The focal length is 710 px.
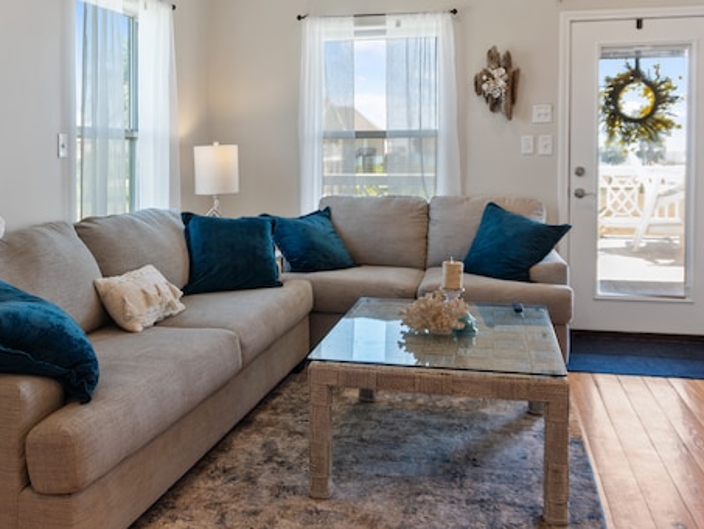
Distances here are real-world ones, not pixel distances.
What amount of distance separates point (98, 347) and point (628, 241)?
3499mm

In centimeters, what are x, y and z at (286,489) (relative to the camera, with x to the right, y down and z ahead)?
(-22, 77, 243)

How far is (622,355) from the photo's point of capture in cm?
428

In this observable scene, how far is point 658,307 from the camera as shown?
468 cm

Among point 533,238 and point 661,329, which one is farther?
point 661,329

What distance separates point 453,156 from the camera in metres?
4.70

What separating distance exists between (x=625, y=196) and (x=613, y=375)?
4.40 ft

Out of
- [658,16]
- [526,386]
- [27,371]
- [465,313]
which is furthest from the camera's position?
[658,16]

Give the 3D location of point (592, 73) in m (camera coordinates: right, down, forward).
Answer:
(1.53, -1.21, 4.60)

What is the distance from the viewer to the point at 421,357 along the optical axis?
8.00ft

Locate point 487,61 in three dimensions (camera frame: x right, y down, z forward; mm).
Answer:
(877, -1320, 4667)

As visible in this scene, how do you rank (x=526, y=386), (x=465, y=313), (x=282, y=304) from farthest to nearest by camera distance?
1. (x=282, y=304)
2. (x=465, y=313)
3. (x=526, y=386)

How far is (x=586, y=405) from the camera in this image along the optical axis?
3.39 metres

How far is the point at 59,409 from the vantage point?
1.86 m

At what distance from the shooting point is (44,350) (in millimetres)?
1837

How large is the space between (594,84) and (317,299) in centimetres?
230

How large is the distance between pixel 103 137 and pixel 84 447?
215 cm

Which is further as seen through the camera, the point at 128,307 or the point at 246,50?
the point at 246,50

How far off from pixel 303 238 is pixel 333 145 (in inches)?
39.7

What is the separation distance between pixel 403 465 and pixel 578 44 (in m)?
3.16

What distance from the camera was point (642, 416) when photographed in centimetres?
326

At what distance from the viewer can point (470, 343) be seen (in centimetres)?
263

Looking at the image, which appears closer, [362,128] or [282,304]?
[282,304]
